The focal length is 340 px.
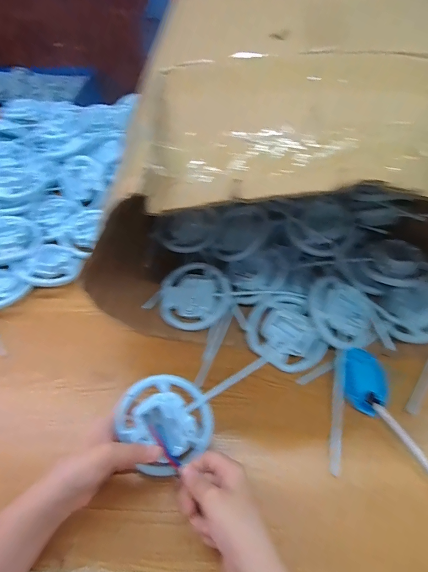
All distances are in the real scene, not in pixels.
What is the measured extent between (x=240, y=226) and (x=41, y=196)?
374mm

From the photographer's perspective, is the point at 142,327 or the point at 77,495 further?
the point at 142,327

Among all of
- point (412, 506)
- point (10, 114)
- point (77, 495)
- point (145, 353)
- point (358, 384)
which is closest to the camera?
point (77, 495)

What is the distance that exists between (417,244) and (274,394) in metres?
0.36

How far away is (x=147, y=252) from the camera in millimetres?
526

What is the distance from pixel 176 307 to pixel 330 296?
214 mm

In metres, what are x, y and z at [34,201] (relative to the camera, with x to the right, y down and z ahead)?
(-0.323, -0.153, 0.602)

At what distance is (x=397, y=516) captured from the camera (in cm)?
36.6

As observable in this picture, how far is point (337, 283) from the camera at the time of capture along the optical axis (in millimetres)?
473

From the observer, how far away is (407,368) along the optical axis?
470 millimetres

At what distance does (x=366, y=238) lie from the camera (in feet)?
1.68

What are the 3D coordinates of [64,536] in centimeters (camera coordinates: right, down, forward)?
(-14.9, 24.9, 34.3)

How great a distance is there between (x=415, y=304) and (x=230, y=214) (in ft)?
0.96

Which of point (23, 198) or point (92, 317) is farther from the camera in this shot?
point (23, 198)

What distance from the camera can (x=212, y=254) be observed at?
0.54 metres

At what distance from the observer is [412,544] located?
0.35 metres

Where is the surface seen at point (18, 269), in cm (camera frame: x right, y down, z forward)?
(-30.3, -2.6, 52.2)

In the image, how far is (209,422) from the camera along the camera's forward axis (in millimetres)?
376

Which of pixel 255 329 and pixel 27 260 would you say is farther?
pixel 27 260

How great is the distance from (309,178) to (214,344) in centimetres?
27.9

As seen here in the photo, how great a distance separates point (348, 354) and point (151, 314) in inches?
10.66

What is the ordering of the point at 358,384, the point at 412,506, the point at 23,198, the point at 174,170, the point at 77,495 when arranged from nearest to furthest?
the point at 174,170
the point at 77,495
the point at 412,506
the point at 358,384
the point at 23,198

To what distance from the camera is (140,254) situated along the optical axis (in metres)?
0.51
